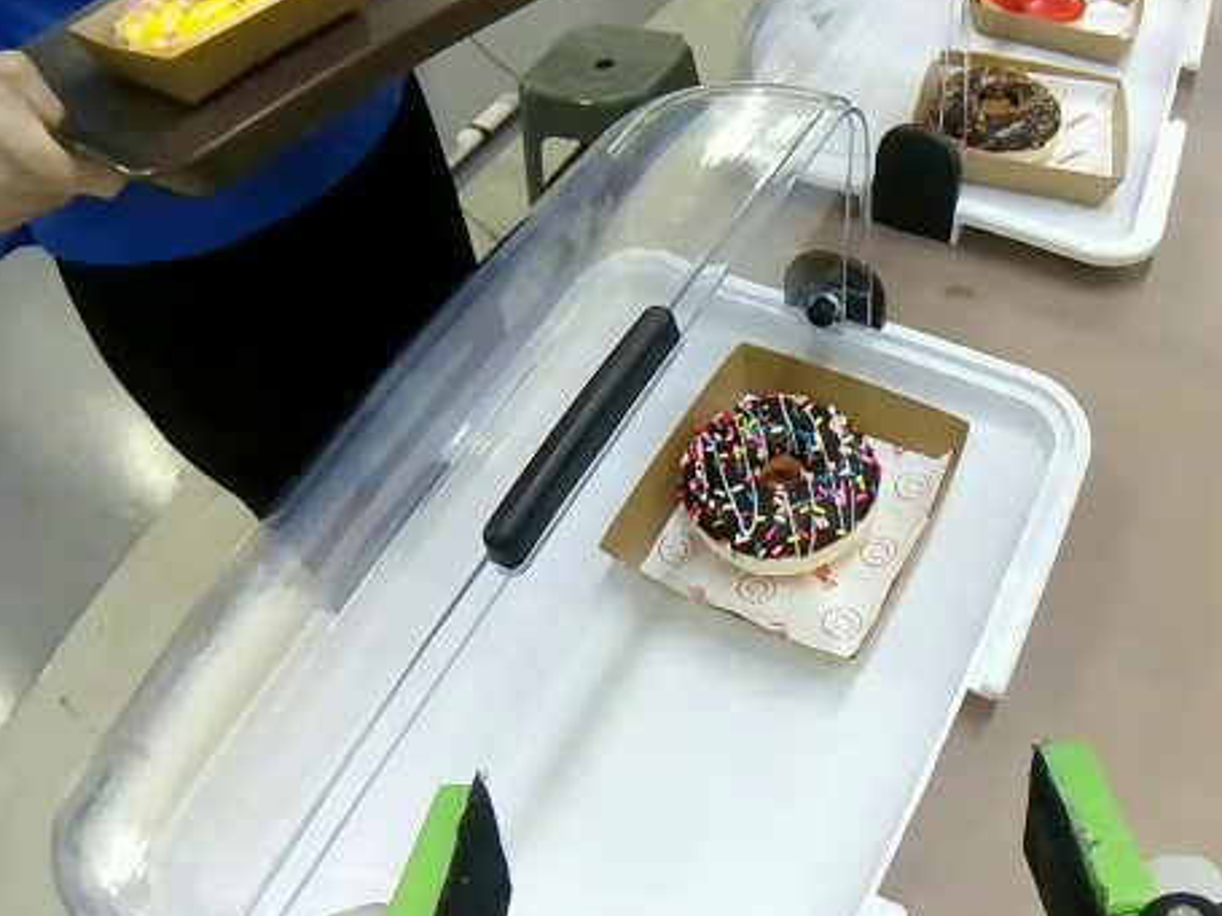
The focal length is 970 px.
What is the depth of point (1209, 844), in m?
0.378
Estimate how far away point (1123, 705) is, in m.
0.418
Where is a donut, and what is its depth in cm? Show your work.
Pixel: (780, 476)
Edges: (680, 483), (879, 483)
Size in the image = 879 - 680 = 199 px
True size ~ 9.2 cm
Depth = focal length * true size / size in the image = 970 * 9.2 / 199 = 44.8 cm
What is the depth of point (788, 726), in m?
0.418
